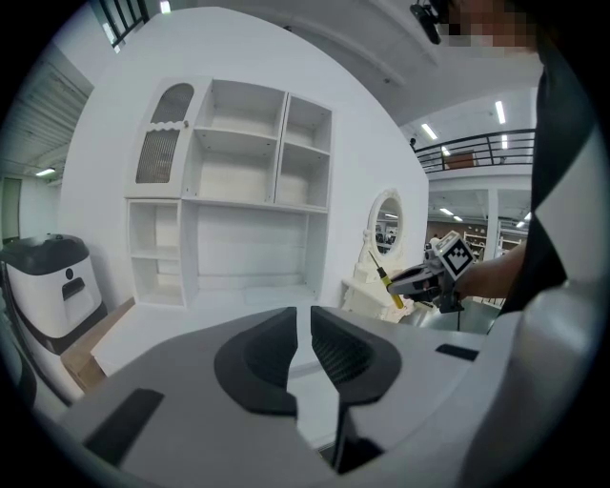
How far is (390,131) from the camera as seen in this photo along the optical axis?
1.221m

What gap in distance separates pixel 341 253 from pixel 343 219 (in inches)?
10.55

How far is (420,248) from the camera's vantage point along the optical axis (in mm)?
1757

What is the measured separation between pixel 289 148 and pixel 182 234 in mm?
652

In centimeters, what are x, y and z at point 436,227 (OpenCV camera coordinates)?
(601.9, -67.5, 519.6)

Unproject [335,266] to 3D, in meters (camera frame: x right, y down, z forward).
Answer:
(0.246, 0.196, 1.127)

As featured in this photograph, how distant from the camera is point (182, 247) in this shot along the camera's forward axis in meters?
0.520

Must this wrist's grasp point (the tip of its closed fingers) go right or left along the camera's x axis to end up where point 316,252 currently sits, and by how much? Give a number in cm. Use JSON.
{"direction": "right", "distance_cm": 6.8}

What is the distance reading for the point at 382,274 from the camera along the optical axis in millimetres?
315

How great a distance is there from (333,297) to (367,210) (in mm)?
822

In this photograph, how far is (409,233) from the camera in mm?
1547

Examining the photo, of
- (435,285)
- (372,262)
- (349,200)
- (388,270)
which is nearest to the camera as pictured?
(435,285)

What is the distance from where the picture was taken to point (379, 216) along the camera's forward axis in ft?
4.193

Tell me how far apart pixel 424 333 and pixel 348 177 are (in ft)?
3.839

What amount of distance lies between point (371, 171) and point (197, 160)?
50.96 inches

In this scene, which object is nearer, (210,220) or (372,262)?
(210,220)

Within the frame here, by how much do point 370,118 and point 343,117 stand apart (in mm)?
394

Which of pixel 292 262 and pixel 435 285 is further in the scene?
pixel 292 262

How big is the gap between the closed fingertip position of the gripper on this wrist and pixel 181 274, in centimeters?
68.0

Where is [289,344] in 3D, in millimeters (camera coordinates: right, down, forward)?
(-11, 78, 95)

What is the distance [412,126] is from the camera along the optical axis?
331.4cm

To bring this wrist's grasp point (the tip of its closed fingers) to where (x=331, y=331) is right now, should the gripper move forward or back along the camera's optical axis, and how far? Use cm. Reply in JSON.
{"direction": "back", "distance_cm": 2.6}

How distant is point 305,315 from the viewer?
660 mm

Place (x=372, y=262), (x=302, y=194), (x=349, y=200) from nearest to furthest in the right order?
(x=302, y=194), (x=349, y=200), (x=372, y=262)

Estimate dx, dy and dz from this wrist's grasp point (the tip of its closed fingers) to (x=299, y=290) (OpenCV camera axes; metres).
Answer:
(-0.038, 0.264, 0.803)

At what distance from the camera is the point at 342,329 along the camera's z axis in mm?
74

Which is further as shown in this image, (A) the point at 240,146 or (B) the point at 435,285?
(A) the point at 240,146
